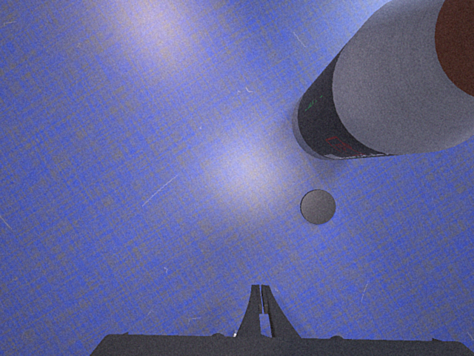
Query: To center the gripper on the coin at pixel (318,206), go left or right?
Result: right
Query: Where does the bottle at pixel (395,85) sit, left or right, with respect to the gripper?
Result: right
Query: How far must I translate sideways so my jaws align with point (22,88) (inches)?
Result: left: 6.1
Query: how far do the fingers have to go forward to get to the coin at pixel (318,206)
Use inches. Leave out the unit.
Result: 1.0
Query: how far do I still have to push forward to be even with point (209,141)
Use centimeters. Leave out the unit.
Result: 2.8
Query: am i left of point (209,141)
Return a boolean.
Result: False
